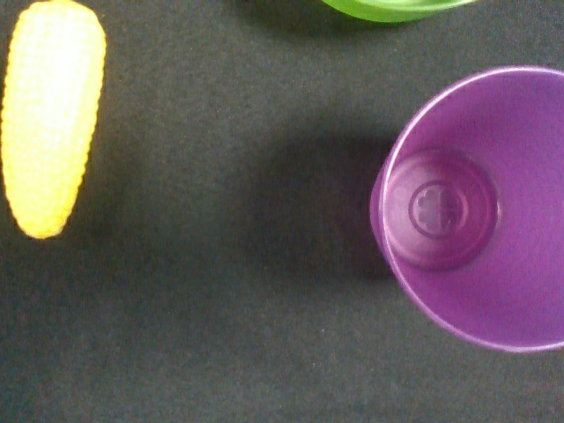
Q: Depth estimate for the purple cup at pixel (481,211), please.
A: Maybe 22.3 centimetres.
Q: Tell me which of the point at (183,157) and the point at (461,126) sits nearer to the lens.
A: The point at (461,126) is nearer the lens.
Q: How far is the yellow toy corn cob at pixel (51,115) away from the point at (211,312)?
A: Estimated: 10.1 centimetres.
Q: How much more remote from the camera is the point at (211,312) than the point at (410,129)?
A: The point at (211,312) is farther by 9.1 centimetres.
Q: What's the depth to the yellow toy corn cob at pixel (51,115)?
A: It's 20.3 centimetres away.
